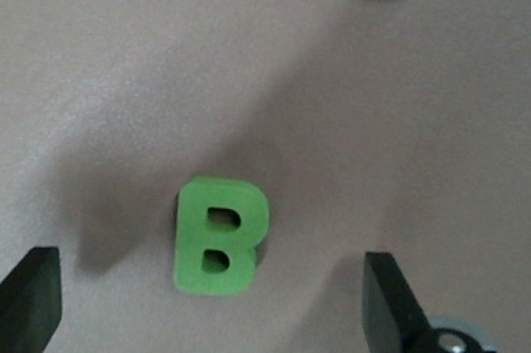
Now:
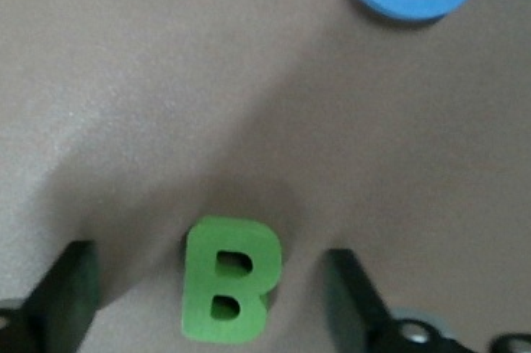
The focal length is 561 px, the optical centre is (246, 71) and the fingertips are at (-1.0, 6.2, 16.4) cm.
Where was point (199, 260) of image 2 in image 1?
[190, 216]
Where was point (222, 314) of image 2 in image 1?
[213, 268]
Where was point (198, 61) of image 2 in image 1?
[198, 37]
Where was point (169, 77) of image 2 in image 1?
[173, 55]
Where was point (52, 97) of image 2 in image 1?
[62, 83]
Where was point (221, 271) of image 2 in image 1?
[211, 226]
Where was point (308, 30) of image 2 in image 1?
out of view
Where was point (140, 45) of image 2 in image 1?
[146, 27]
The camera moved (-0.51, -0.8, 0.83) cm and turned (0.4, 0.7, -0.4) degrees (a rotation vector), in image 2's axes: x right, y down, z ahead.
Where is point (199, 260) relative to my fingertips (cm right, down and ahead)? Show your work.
Match in image 1: (190, 216)
Lens distortion: small
Corrected for the turn = (190, 216) rotated by (-0.4, -0.7, 0.4) degrees = (182, 220)
Shift in y = 220 - 260 = -40 px
Pixels from centre = 220 - 71 = 149 px
Depth = (focal length * move down - pixels from centre * move ahead) / shift = (561 * (-0.8) - 149 * 0.83) / (-40) = (-448.8 - 123.67) / (-40) = -572.47 / (-40) = 14.3 cm
Right of the camera = (x - centre x) * depth / focal length = (199 - 246) * 14.3 / 561 = -1.2 cm
Down from the camera = (y - centre y) * depth / focal length = (260 - 71) * 14.3 / 561 = 4.8 cm
From the fingertips = (right, down, depth) - fingertips = (-1.2, 4.8, 14.3) - (-1.0, 6.2, 16.4) = (-0.2, -1.4, -2.1) cm
If I closed now, would that point be between the fingertips? maybe
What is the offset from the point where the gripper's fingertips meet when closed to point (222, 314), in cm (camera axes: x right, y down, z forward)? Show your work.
Match in image 1: (213, 268)
Lens distortion: small
Corrected for the turn = (213, 268) rotated by (-0.4, -0.7, 0.4) degrees = (205, 272)
Shift in y = 272 - 314 = -42 px
Pixels from centre = 272 - 71 = 201 px
Depth = (focal length * move down - pixels from centre * move ahead) / shift = (561 * (-0.8) - 201 * 0.83) / (-42) = (-448.8 - 166.83) / (-42) = -615.63 / (-42) = 14.7 cm
Right of the camera = (x - centre x) * depth / focal length = (222 - 246) * 14.7 / 561 = -0.6 cm
Down from the camera = (y - centre y) * depth / focal length = (314 - 71) * 14.7 / 561 = 6.4 cm
From the fingertips = (right, down, depth) - fingertips = (-0.6, 6.4, 14.7) - (-1.0, 6.2, 16.4) = (0.4, 0.2, -1.7) cm
If I closed now, would that point be between the fingertips? yes
